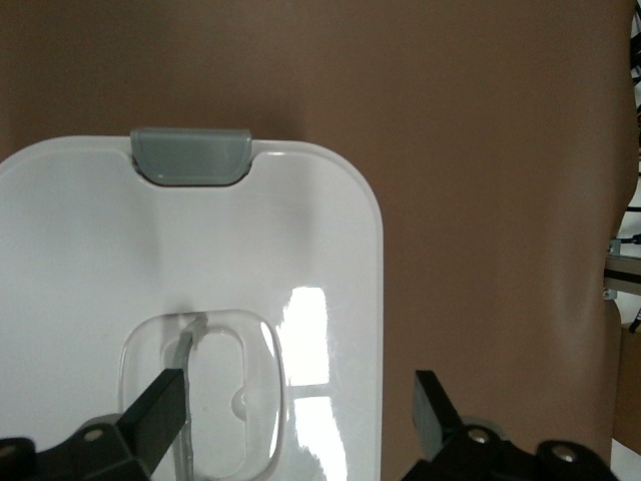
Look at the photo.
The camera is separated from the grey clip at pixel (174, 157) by 21.2 cm.
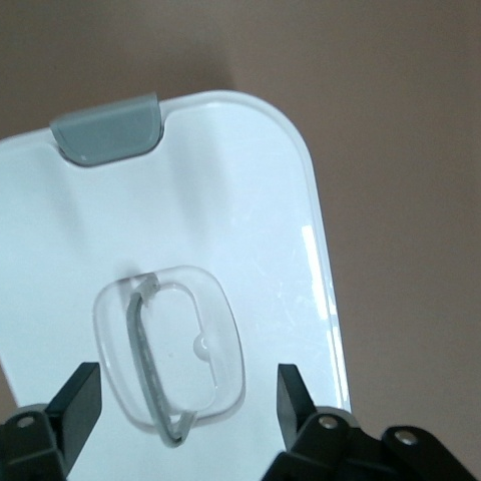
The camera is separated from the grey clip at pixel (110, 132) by 22.8 cm.
